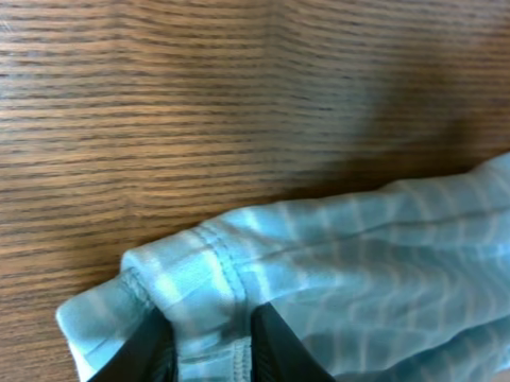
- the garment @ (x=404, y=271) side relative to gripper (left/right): Right.
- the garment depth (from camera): 112 millimeters.
